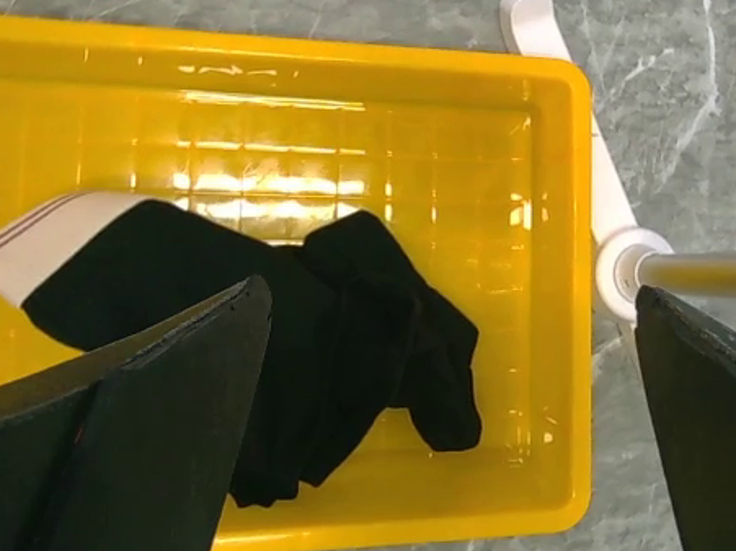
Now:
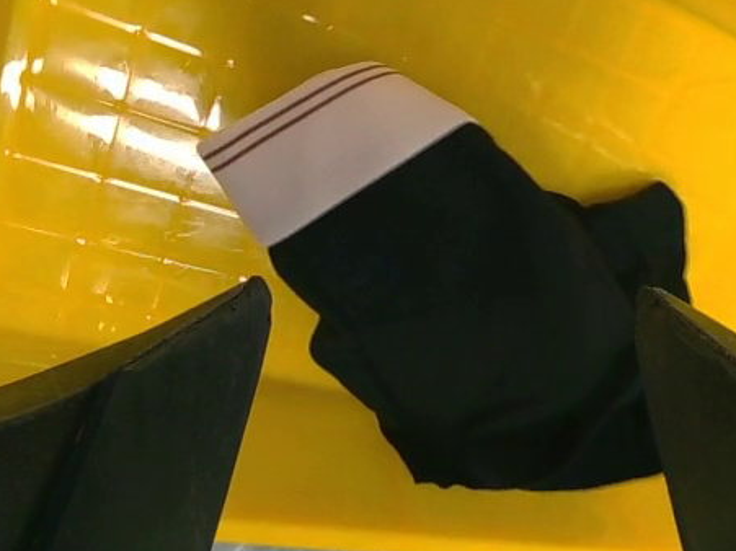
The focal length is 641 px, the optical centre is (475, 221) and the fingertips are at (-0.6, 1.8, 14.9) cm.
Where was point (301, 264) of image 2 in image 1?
[51, 317]
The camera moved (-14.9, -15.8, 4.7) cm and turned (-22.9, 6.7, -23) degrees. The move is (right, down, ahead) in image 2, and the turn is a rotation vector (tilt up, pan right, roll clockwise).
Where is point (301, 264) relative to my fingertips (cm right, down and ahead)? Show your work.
Same point in image 1: (51, 317)
Lens distortion: small
Corrected for the turn = (51, 317) rotated by (22.9, -6.7, 23) degrees = (-55, -166)
Disparity in y = -166 - 264 = -430 px
Pixels from centre = -166 - 221 = -387 px
Depth = (focal length * move down - pixels from centre * move ahead) / disparity = (641 * (-15.8) - (-387) * 4.7) / (-430) = (-10127.8 - (-1818.9)) / (-430) = -8308.9 / (-430) = 19.3 cm
Right of the camera = (x - centre x) * depth / focal length = (301 - 475) * 19.3 / 641 = -5.2 cm
Down from the camera = (y - centre y) * depth / focal length = (264 - 221) * 19.3 / 641 = 1.3 cm
From the fingertips = (right, down, depth) - fingertips = (-5.2, 1.3, 19.3) - (-0.6, 1.8, 14.9) = (-4.6, -0.5, 4.4) cm
Between the fingers? no
